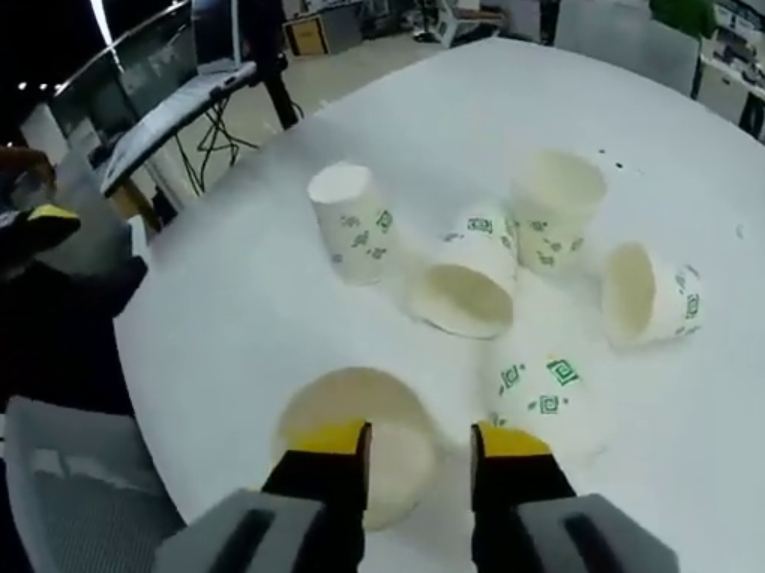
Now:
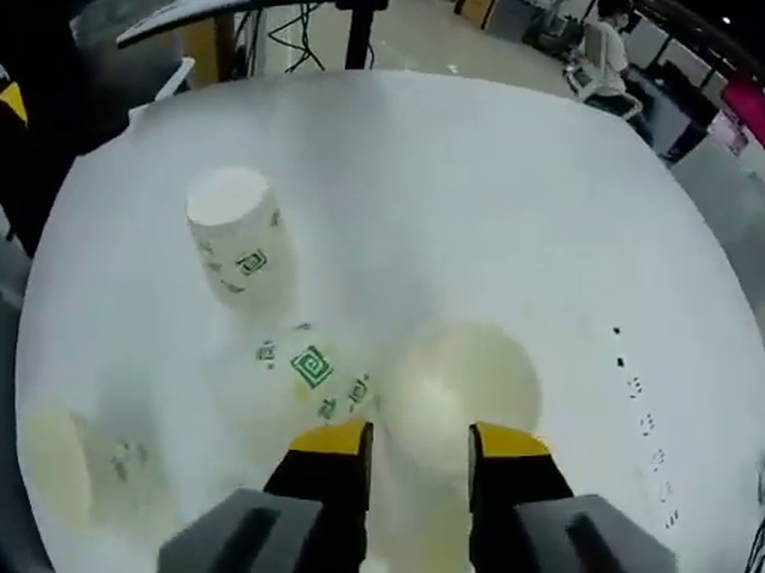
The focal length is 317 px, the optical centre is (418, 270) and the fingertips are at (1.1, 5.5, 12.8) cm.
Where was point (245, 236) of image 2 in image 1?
[371, 199]
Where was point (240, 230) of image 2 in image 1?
[367, 196]
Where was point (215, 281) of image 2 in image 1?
[357, 260]
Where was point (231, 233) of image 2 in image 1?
[363, 200]
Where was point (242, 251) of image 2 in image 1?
[377, 211]
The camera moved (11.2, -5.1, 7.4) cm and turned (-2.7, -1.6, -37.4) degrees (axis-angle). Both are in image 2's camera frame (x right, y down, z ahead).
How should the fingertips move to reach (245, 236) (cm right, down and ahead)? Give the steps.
Match in image 1: (371, 199)
Lens distortion: too large to triangulate
Estimated depth ~ 15.5 cm
Right of the camera ~ -9.5 cm
Down from the camera ~ -1.9 cm
Offset = (right, down, depth) - fingertips = (-9.5, -1.9, 15.5) - (1.1, 5.5, 12.8) = (-10.6, -7.4, 2.7) cm
Between the fingers? no
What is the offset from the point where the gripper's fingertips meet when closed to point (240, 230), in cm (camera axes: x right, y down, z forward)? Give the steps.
Match in image 1: (367, 196)
Lens distortion: too large to triangulate
Estimated depth ~ 15.0 cm
Right of the camera ~ -9.5 cm
Down from the camera ~ -2.1 cm
Offset = (right, down, depth) - fingertips = (-9.5, -2.1, 15.0) - (1.1, 5.5, 12.8) = (-10.6, -7.6, 2.2) cm
Between the fingers? no
